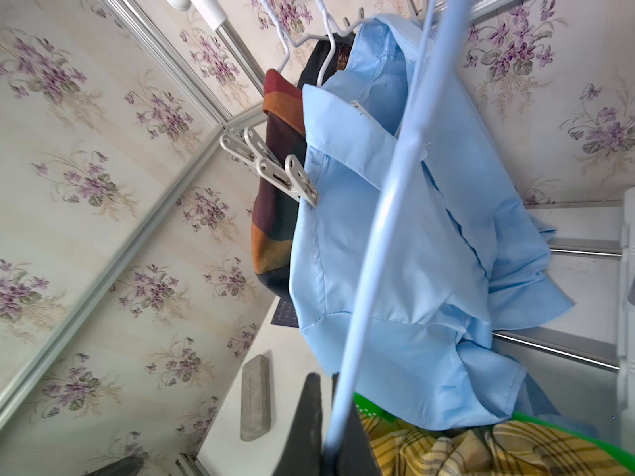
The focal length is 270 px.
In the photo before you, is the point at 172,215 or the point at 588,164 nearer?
the point at 588,164

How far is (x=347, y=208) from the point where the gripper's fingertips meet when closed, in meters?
0.16

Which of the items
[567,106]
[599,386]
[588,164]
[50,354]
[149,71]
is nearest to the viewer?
[599,386]

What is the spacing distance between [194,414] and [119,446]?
0.16 metres

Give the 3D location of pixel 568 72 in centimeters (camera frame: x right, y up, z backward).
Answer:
(37.0, 22.7, -38.0)

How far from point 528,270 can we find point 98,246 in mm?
831

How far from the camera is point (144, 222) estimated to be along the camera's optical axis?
0.61m

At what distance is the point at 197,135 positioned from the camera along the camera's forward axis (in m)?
0.72

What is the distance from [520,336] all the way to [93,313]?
2.632ft

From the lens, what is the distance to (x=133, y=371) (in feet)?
2.07

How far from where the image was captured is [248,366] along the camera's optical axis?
68.5 centimetres

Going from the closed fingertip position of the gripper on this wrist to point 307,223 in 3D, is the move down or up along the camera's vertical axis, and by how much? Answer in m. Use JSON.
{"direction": "up", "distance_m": 0.061}

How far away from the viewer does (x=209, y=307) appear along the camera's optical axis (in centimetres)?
75.6

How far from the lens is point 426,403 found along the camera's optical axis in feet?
1.14

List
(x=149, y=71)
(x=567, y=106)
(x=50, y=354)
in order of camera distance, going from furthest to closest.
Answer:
(x=149, y=71), (x=50, y=354), (x=567, y=106)

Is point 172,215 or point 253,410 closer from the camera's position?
point 253,410

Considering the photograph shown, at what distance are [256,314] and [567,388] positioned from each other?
73.8cm

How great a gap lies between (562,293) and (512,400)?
0.705 feet

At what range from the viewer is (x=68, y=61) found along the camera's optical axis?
53.6 cm

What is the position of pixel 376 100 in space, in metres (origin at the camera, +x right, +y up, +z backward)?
(0.065, 0.140, -0.289)

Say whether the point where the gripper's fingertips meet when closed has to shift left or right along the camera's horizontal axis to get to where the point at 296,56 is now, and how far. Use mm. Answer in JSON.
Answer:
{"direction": "left", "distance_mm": 46}

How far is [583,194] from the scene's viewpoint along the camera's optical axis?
0.49 meters

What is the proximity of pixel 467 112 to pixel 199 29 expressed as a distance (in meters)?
0.57

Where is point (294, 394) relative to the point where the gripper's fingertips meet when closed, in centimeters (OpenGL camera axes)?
(-5.4, -27.7, -50.5)

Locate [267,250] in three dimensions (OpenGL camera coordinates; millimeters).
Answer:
(-42, -10, -225)

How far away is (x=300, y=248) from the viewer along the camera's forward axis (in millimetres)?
203
